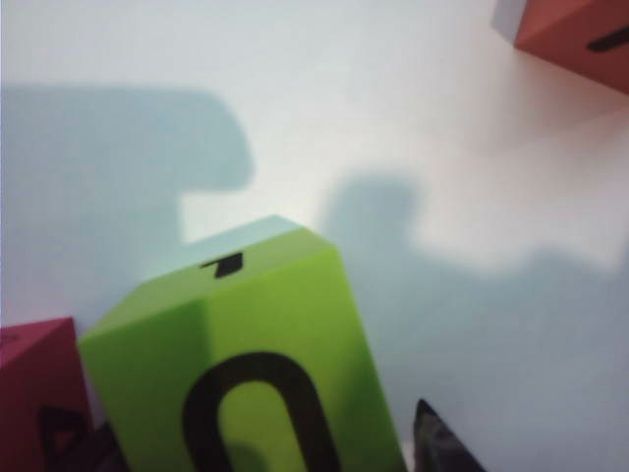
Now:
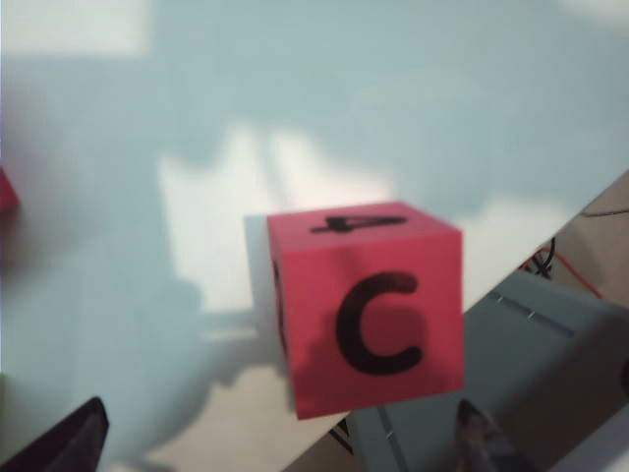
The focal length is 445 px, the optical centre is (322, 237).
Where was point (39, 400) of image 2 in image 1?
out of view
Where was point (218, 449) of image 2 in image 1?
out of view
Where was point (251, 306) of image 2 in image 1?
out of view
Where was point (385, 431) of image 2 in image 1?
out of view
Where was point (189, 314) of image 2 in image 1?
out of view
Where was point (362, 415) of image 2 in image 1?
out of view
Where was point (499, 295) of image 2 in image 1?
out of view
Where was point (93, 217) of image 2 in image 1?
out of view
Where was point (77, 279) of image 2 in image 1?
out of view
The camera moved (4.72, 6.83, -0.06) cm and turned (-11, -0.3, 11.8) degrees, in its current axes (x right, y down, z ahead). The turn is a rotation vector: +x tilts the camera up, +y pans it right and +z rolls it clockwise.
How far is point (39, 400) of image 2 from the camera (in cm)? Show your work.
Same point in image 1: out of view, so can't triangulate
Depth: about 16.2 cm
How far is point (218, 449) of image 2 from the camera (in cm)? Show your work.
Same point in image 1: out of view, so can't triangulate
Depth: about 18.0 cm
